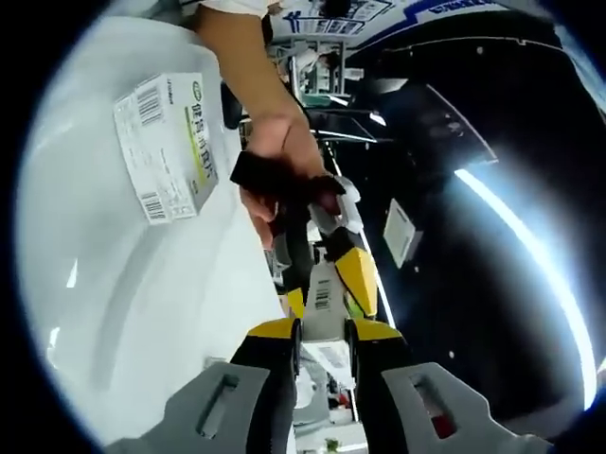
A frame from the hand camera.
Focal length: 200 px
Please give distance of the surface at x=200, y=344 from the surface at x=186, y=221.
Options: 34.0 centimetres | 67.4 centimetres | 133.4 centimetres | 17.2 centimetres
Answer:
17.2 centimetres
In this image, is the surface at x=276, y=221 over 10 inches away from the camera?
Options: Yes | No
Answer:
No
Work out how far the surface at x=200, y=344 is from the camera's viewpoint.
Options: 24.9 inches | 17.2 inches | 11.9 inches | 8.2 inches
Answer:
8.2 inches
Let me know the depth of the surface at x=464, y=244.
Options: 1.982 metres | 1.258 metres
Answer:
1.982 metres
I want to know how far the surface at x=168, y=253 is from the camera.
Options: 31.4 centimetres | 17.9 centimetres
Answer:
17.9 centimetres
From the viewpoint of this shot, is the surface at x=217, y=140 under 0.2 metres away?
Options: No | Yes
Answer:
No
